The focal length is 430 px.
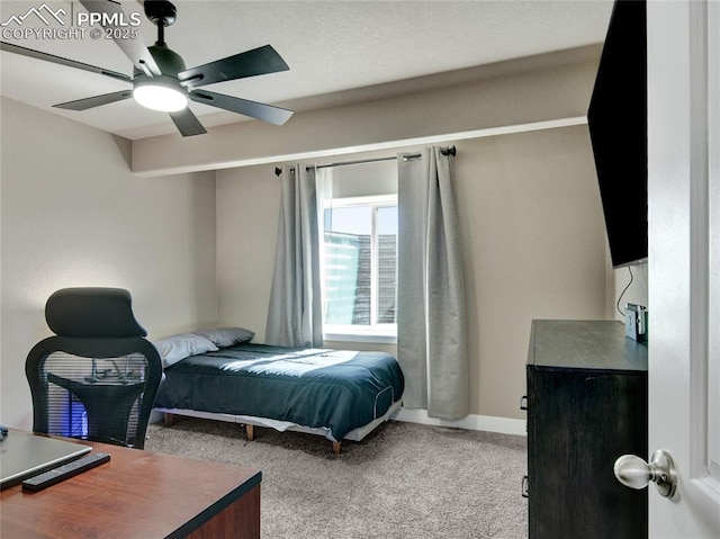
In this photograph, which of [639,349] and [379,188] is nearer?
[639,349]

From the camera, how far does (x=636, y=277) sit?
2.12 m

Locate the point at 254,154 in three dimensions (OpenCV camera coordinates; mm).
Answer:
(-804, -877, 3322)

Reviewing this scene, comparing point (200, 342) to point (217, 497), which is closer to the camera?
point (217, 497)

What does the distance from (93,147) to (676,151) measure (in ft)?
13.0

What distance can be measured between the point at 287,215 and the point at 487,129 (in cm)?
214

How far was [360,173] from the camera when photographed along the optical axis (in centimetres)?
409

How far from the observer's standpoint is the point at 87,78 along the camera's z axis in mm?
2607

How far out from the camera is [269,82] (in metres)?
2.70

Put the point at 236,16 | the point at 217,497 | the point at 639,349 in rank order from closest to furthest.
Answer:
the point at 217,497
the point at 639,349
the point at 236,16

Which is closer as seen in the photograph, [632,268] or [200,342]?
[632,268]

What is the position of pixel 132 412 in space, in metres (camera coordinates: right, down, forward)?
(-0.86, 0.54, 1.64)

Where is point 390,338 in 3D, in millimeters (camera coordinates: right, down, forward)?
(280, 620, 3928)

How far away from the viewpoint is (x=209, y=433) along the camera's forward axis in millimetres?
3436

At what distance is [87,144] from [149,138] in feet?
1.57

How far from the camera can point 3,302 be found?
9.43 ft

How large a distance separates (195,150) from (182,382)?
73.1 inches

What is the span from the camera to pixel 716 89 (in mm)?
512

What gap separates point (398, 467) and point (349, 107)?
8.02 feet

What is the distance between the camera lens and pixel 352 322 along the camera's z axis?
167 inches

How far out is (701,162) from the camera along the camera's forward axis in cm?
55

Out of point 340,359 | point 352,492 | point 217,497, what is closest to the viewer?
point 217,497

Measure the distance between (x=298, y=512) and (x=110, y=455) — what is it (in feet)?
4.45
